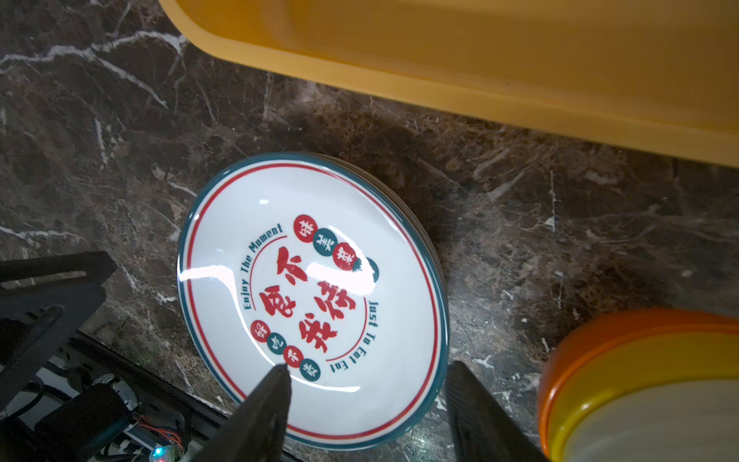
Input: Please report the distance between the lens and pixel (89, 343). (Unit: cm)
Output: approximately 32.5 cm
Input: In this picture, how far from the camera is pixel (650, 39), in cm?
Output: approximately 12.5 cm
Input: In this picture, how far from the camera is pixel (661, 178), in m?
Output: approximately 0.138 m
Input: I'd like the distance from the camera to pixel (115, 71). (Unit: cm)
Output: approximately 22.4 cm
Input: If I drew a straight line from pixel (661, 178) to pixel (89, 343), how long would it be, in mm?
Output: approximately 566 mm
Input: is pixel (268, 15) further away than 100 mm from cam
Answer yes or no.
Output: yes
